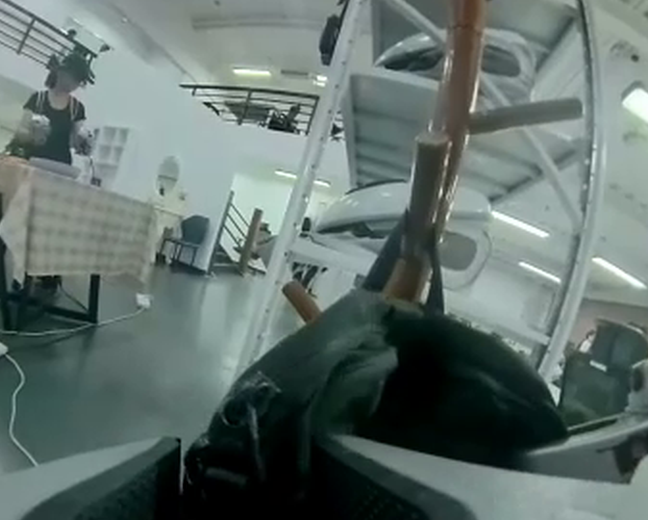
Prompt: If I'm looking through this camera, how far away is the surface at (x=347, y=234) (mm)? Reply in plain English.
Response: The distance between the lens and the surface at (x=347, y=234) is 676 mm.

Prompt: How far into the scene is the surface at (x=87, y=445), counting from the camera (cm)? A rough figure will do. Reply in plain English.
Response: The z-distance from the camera to the surface at (x=87, y=445) is 56 cm.

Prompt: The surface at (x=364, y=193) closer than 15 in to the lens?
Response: No

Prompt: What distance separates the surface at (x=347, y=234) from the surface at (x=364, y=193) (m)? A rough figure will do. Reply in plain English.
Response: A straight line from the surface at (x=347, y=234) to the surface at (x=364, y=193) would be 0.10 m long.

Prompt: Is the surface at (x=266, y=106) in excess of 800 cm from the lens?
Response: No

